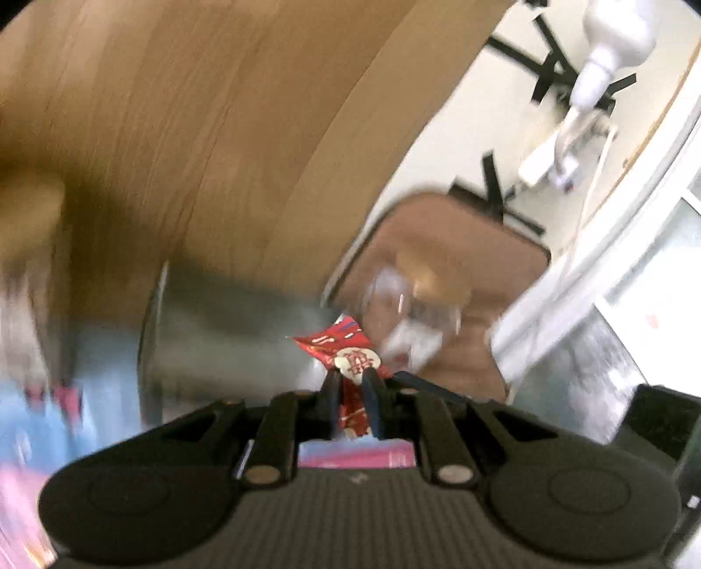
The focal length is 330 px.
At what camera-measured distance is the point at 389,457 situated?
0.33 metres

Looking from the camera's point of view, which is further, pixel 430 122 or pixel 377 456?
pixel 377 456

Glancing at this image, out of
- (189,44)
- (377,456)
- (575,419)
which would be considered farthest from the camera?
(575,419)

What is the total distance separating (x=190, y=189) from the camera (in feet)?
0.85

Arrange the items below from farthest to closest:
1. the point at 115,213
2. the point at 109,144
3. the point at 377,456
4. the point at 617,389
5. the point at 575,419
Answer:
1. the point at 575,419
2. the point at 617,389
3. the point at 377,456
4. the point at 115,213
5. the point at 109,144

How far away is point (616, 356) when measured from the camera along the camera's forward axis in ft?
1.42

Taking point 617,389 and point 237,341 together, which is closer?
point 237,341

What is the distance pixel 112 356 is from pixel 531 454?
1.098ft

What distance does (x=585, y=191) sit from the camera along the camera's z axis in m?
0.43

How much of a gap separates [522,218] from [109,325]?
1.772ft

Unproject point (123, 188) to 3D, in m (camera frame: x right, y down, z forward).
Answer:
(-0.215, -0.102, 0.229)

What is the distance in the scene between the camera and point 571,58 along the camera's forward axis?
0.805ft

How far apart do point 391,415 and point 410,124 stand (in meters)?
0.28

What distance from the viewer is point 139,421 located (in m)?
0.22

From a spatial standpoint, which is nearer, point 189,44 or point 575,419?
point 189,44

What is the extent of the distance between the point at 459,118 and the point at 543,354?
469mm

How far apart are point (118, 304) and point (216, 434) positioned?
310 millimetres

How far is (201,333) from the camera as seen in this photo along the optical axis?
9.46 inches

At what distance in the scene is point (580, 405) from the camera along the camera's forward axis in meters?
0.47

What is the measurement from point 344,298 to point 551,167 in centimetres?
29.9

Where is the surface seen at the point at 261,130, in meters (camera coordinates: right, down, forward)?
(-0.082, -0.145, 0.243)

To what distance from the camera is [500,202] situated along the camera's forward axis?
1.251 ft

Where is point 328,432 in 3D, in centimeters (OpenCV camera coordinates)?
(-0.9, 4.0, 9.4)
